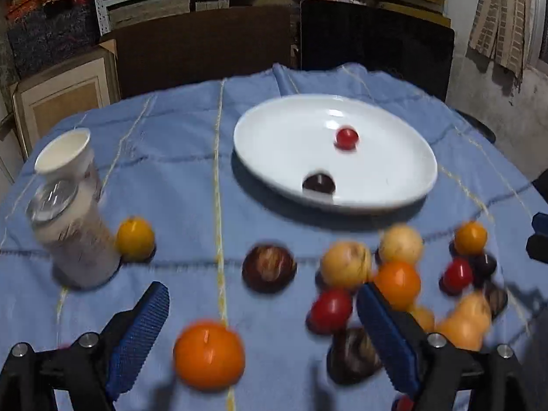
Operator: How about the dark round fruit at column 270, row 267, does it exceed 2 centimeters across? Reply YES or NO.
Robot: YES
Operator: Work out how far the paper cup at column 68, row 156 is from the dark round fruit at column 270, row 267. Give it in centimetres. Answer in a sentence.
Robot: The straight-line distance between the paper cup at column 68, row 156 and the dark round fruit at column 270, row 267 is 24 centimeters.
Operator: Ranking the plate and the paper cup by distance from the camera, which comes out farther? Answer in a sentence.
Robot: Of the pair the plate and the paper cup, the one farther out is the plate.
